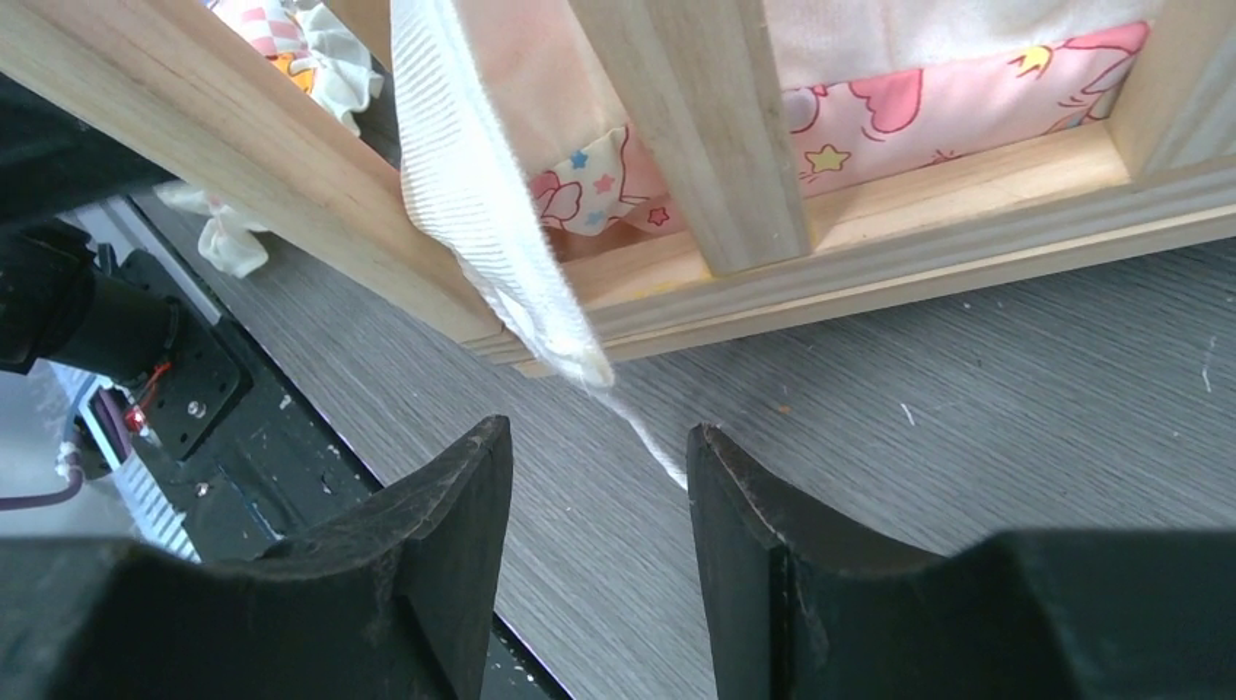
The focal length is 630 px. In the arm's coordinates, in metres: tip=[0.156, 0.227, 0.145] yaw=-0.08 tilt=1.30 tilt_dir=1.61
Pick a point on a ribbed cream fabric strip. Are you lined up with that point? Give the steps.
Ribbed cream fabric strip: pixel (467, 175)
Where the gripper would land if it went straight down: (725, 515)
Error right in the picture ≈ 0.003 m
Error up in the picture ≈ 0.029 m
Picture right, in the arm's axes = (cos(yaw), sin(yaw)) = (cos(-0.08), sin(-0.08)) = (0.997, -0.080)
Picture up, in the arm's axes = (-sin(yaw), cos(yaw)) = (0.080, 0.997)
Move = error right × picture right + error up × picture up = 0.003 × (0.997, -0.080) + 0.029 × (0.080, 0.997) = (0.005, 0.029) m
Target = tip + move = (0.156, 0.227) + (0.005, 0.029) = (0.161, 0.256) m
Distance to move = √(0.005² + 0.029²) = 0.029 m
Lined up (within 0.02 m)? 0.029 ≥ 0.02, so no
